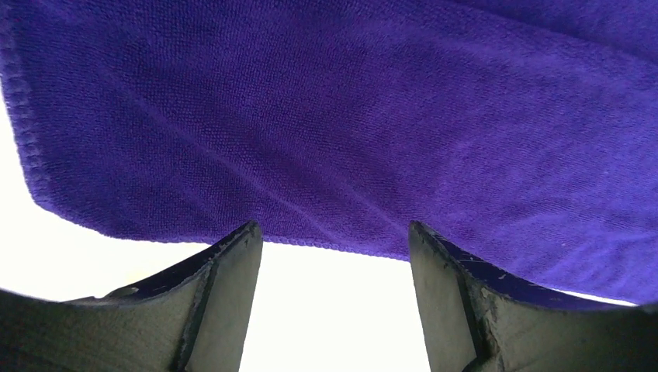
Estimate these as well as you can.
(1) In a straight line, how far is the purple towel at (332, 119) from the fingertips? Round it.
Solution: 5 centimeters
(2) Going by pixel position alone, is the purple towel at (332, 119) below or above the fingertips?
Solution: above
